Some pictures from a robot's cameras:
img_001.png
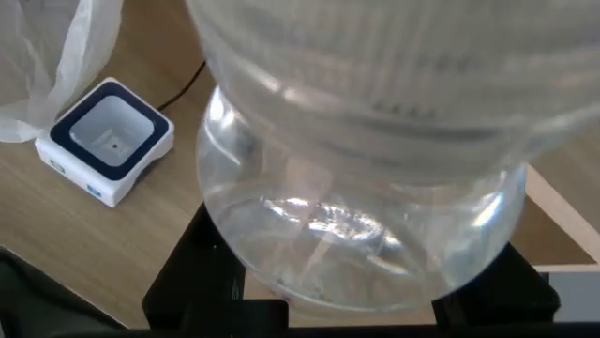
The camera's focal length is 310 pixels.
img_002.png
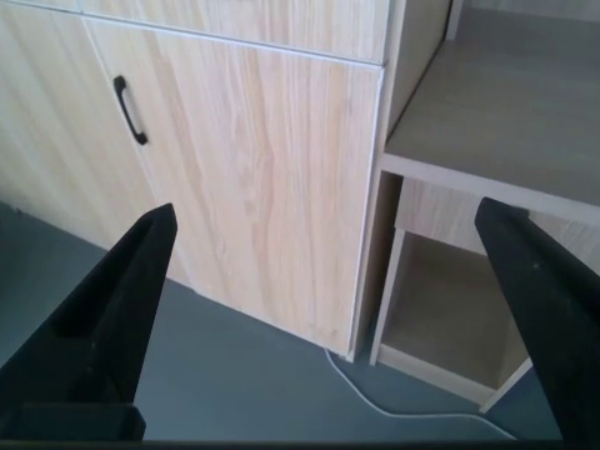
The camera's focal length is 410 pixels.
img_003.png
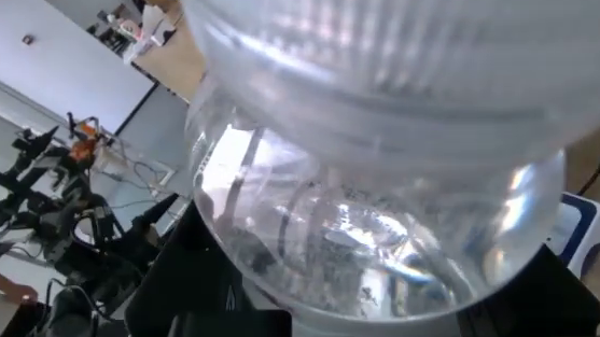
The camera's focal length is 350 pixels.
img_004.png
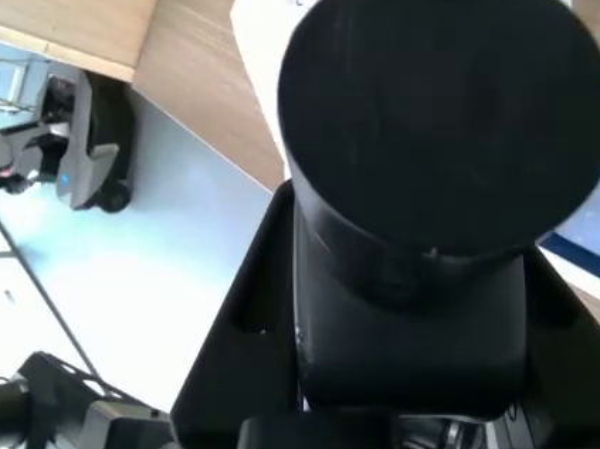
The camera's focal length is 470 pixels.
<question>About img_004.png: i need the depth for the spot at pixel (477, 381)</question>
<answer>7.1 cm.</answer>
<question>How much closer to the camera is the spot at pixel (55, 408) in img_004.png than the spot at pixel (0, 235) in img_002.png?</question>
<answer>62.0 cm.</answer>
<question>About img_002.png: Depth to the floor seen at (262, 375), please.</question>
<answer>99.7 cm.</answer>
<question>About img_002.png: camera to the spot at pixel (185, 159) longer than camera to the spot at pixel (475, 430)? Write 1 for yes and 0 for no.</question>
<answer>0</answer>
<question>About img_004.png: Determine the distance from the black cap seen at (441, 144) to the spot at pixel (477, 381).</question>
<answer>4.2 cm.</answer>
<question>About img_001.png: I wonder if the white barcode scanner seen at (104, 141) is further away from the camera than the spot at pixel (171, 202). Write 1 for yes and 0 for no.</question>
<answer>0</answer>
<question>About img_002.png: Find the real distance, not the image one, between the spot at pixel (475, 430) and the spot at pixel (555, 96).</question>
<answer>73.3 cm.</answer>
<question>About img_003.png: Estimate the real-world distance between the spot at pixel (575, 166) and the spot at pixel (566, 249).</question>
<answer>17.0 cm.</answer>
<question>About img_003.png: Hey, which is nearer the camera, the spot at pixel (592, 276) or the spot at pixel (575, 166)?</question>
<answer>The spot at pixel (592, 276).</answer>
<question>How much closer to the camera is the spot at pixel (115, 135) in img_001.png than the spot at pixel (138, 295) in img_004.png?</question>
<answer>154.1 cm.</answer>
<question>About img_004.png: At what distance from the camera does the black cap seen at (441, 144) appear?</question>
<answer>4.8 cm.</answer>
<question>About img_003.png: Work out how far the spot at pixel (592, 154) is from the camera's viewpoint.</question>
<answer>50.1 cm.</answer>
